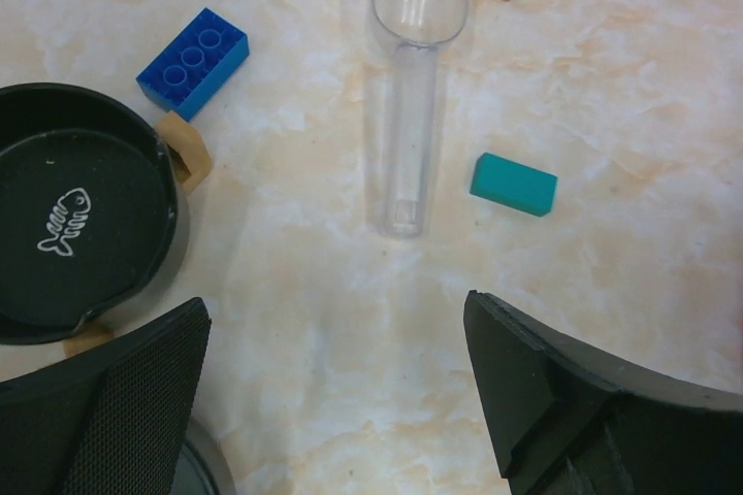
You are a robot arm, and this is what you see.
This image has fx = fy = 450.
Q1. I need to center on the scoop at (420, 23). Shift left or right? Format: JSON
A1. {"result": "right"}

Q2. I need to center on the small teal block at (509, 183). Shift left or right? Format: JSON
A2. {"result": "right"}

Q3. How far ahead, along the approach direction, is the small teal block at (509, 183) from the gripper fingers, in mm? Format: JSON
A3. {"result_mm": 128}

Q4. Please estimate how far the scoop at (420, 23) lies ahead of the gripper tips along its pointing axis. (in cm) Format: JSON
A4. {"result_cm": 24.2}

